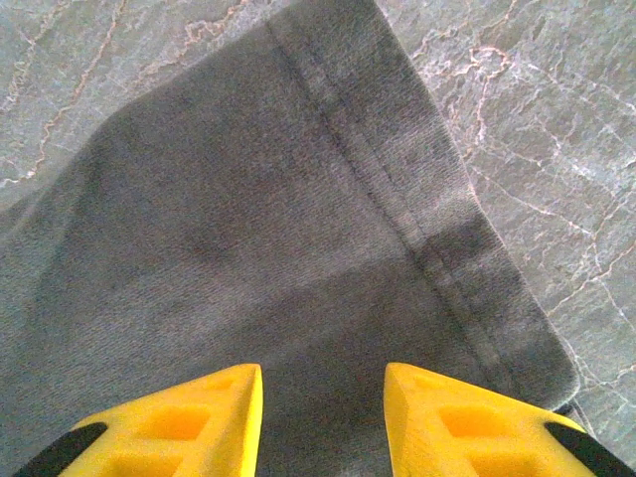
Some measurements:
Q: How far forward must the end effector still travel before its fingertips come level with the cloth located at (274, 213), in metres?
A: 0.02
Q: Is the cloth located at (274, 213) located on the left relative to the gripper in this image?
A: yes
